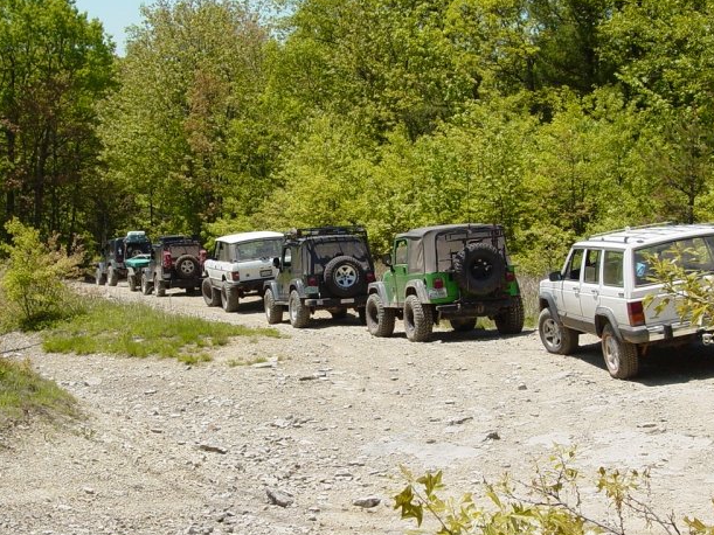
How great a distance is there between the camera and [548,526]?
8.25 ft

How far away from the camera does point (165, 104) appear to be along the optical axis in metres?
43.4

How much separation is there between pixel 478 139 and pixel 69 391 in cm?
1298

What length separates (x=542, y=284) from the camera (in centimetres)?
1484

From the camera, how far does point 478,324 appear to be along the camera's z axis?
19.2 m

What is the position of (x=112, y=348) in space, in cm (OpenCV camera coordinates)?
(-480, 160, 1835)

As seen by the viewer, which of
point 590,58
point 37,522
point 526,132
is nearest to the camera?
point 37,522

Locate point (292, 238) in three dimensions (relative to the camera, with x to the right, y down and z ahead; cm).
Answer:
(-144, -64, 2103)

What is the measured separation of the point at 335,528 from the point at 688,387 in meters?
5.29

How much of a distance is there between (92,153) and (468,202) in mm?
27840

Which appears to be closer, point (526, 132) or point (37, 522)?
point (37, 522)

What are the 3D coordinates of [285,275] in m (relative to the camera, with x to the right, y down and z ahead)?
(-1.63, 0.17, 21.51)

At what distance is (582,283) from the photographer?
13408mm

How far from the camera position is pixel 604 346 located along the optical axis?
42.4ft

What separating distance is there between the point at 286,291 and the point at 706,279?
1899 centimetres

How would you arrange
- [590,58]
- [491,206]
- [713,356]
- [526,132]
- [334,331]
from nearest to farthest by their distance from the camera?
[713,356] → [334,331] → [491,206] → [526,132] → [590,58]

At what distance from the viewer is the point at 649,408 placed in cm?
1098

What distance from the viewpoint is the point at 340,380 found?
586 inches

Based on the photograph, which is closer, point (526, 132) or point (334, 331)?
point (334, 331)

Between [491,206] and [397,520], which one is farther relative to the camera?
[491,206]

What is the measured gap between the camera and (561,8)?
124 feet

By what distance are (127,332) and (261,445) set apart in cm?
842

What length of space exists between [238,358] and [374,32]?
24962mm
